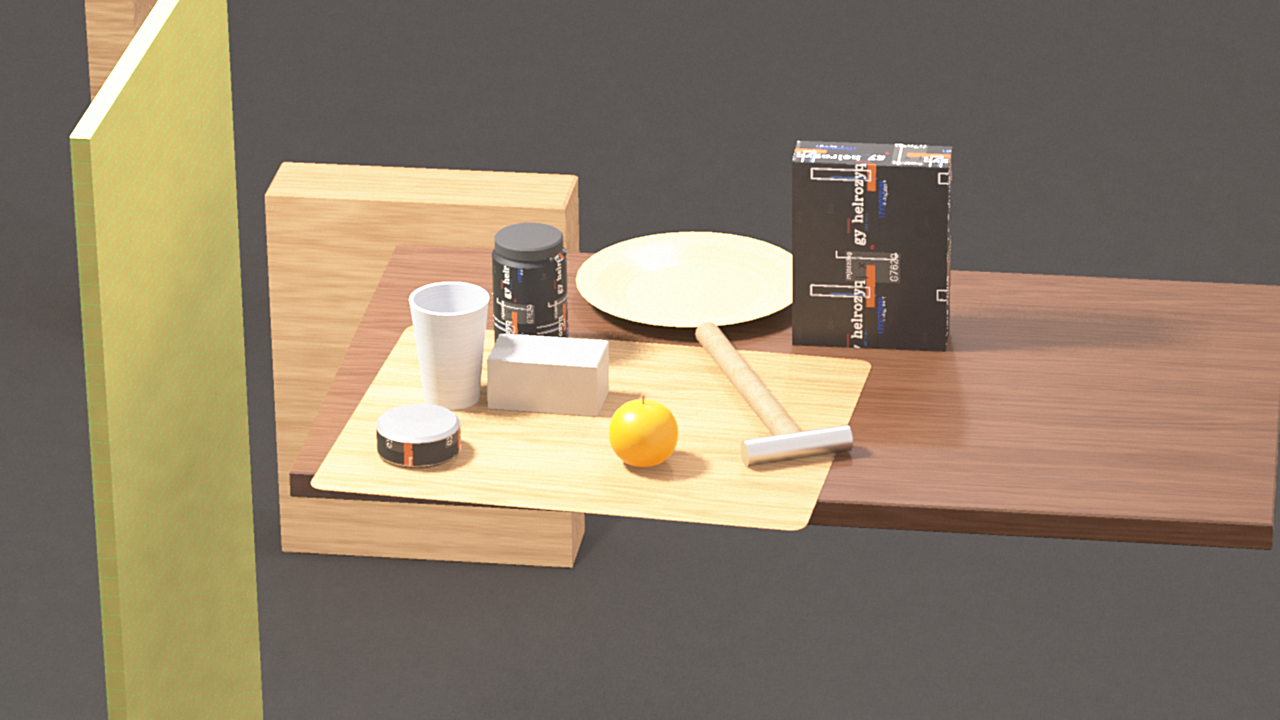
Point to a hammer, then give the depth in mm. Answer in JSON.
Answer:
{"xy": [769, 411], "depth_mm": 4971}

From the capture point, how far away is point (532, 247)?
5078 mm

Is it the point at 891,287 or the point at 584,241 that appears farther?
the point at 584,241

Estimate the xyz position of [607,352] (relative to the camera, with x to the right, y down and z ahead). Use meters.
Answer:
(-0.033, -0.008, 5.047)

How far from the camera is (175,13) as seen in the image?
5.11 metres

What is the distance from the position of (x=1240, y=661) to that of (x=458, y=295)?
70.07 inches

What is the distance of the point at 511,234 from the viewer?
5.11 metres

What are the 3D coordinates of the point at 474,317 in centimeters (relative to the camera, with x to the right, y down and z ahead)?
(-16.8, -4.3, 499.3)

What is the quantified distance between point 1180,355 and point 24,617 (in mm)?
2065

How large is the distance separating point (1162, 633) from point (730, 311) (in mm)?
1488

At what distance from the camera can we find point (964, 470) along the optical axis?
489.9 centimetres

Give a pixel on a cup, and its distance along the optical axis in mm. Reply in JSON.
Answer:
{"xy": [450, 341], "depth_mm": 4996}

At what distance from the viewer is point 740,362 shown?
16.645 feet

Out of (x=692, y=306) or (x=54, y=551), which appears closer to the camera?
(x=692, y=306)

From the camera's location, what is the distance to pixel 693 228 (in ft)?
25.54

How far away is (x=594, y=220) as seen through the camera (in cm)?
781.8

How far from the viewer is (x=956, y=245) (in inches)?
303.57

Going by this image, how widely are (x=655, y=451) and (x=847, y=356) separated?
0.35 metres

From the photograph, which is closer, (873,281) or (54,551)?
(873,281)
